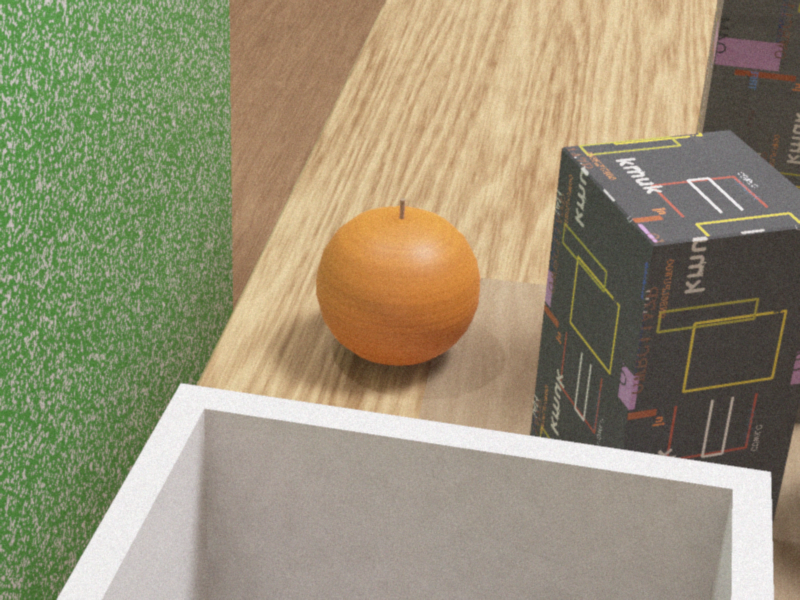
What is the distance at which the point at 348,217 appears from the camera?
2.934 feet

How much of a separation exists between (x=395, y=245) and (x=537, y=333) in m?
0.112

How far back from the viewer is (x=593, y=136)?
1.007 meters

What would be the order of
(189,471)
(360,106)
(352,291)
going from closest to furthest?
(189,471)
(352,291)
(360,106)

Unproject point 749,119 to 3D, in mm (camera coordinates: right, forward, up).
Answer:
(151, 662, 78)

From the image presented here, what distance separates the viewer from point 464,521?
0.519m

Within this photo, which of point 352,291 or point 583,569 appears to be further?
point 352,291

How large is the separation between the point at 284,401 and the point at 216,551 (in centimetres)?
6.6

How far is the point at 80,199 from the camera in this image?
51.38 inches

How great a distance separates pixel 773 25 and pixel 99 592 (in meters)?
0.372

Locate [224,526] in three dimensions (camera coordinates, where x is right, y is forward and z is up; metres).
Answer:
(-0.062, 0.540, -0.080)

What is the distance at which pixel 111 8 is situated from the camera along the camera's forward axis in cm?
132.6

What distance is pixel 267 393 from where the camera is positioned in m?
0.736

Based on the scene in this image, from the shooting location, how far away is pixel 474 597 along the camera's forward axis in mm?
535

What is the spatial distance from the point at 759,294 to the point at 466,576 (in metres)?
0.140

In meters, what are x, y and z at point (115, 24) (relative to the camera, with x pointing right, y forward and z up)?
(-0.249, 1.342, 0.241)

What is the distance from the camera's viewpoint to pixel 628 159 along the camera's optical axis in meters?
0.553

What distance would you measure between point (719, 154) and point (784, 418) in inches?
3.90

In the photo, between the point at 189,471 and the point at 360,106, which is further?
the point at 360,106

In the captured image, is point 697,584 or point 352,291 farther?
point 352,291

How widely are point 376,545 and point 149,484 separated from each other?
0.301 feet

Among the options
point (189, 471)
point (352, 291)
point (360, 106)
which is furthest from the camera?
point (360, 106)

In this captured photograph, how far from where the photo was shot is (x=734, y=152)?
22.13 inches
